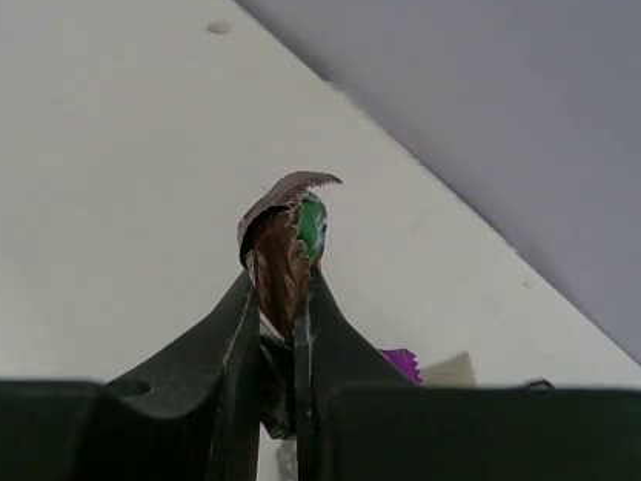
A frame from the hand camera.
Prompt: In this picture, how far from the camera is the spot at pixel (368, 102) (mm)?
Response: Approx. 748 mm.

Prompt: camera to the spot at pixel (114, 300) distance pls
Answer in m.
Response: Approx. 0.59 m.

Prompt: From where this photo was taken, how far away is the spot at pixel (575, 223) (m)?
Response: Approx. 0.60 m.

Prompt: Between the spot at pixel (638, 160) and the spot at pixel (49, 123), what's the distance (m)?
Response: Approx. 0.61 m.

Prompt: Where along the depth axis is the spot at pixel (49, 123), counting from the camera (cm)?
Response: Approx. 68 cm.

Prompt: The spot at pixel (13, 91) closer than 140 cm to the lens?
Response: Yes.

